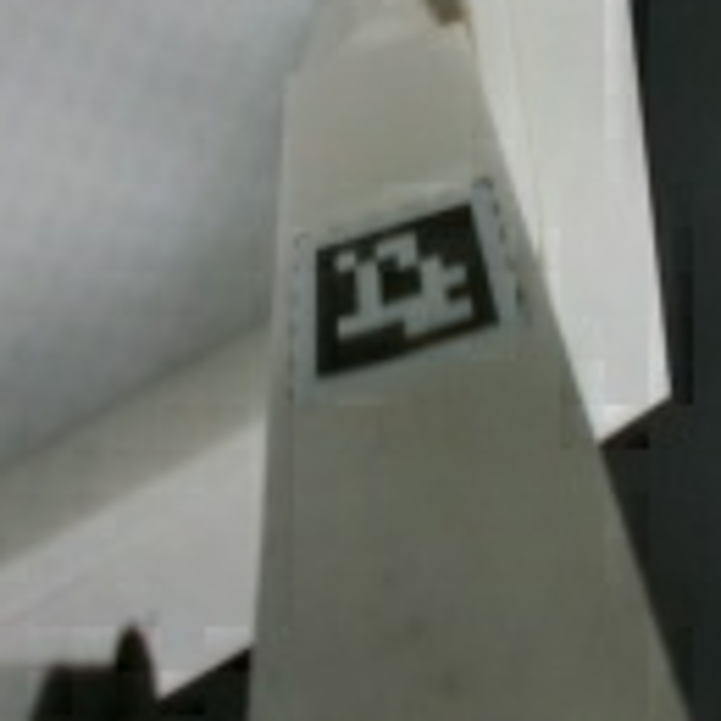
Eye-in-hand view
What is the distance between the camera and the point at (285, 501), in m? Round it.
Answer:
0.09 m
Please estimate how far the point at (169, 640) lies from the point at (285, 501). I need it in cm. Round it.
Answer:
10 cm
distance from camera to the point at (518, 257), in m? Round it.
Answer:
0.11 m
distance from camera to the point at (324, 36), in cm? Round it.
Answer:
17 cm
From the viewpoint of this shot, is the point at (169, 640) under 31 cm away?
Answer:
yes
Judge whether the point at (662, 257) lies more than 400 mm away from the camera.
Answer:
no
